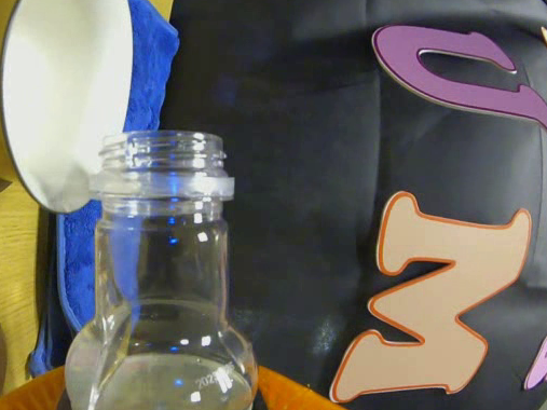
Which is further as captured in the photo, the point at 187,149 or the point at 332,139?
the point at 332,139

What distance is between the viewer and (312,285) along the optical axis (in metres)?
0.443

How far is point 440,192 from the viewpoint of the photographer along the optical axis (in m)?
0.466

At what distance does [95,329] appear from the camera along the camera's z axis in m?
0.082

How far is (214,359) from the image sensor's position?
3.37 inches

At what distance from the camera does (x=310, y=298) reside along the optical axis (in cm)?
44.0

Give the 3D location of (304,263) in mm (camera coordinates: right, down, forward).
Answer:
(46, 90, 447)

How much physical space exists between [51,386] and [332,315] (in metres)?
0.406

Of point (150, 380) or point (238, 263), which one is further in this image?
point (238, 263)

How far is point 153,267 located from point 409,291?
443 millimetres

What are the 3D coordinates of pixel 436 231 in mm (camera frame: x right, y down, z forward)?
(264, 38, 452)

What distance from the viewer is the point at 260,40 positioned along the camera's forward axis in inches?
19.05

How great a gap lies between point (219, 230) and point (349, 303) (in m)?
0.397

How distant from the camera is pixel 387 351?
1.427 feet

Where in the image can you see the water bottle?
(162, 352)

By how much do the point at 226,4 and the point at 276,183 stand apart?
0.368 metres

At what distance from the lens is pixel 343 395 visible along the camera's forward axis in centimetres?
43.3
